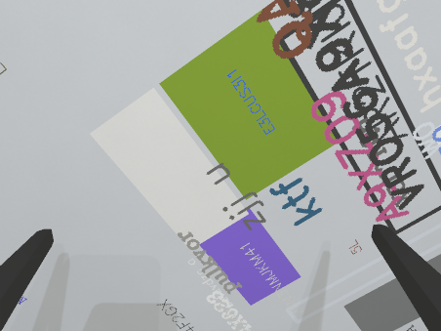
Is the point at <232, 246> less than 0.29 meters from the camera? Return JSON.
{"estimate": true}

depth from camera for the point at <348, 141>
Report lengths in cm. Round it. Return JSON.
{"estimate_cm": 13}

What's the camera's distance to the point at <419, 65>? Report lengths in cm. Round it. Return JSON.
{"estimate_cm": 12}

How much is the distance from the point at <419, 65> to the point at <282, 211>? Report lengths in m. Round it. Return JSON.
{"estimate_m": 0.06}

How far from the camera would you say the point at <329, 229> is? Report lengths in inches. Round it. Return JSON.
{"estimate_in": 6}

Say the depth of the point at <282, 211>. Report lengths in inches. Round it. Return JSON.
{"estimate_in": 6}

